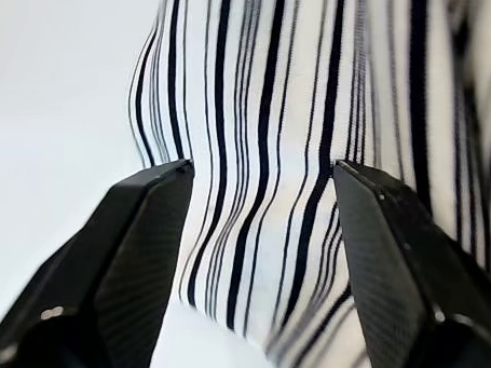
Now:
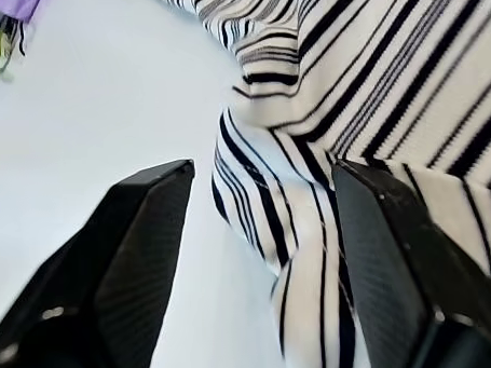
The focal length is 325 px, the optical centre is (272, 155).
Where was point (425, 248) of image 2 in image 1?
on the gripper
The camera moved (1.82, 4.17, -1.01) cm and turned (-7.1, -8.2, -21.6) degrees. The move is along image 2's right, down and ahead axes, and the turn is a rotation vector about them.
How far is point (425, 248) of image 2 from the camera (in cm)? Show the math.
Same point in image 1: it moves with the camera, so can't triangulate
Depth by eye ≈ 5.9 cm
